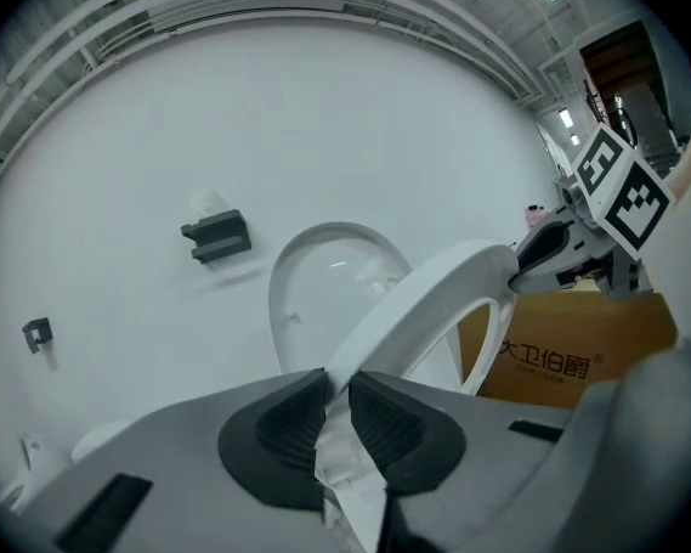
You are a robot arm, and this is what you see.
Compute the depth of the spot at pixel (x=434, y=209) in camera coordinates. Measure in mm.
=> The spot at pixel (x=434, y=209) sits about 736 millimetres away.
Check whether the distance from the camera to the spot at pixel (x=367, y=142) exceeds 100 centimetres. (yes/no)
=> No
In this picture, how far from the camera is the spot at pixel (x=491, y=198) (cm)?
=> It's about 90.0 centimetres away.
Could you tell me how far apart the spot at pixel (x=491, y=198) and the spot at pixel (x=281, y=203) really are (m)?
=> I'd say 1.164 metres.
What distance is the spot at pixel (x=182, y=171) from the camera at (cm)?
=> It's about 43.8 centimetres away.
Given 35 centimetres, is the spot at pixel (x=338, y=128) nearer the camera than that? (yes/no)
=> No
